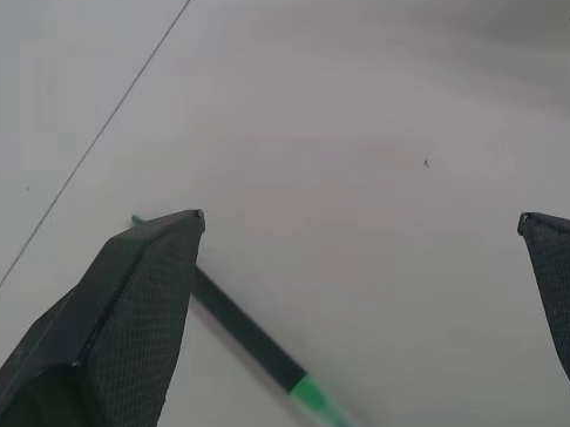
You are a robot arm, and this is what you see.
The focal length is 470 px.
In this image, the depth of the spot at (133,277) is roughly 7.0 centimetres.
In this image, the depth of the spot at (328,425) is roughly 15.9 centimetres.
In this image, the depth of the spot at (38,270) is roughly 21.6 centimetres.
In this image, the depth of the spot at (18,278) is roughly 21.6 centimetres.
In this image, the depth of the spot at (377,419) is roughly 15.4 centimetres.
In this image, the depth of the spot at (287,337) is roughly 17.7 centimetres.
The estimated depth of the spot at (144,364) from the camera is 7.4 centimetres.
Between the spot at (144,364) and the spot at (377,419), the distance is 10.6 centimetres.
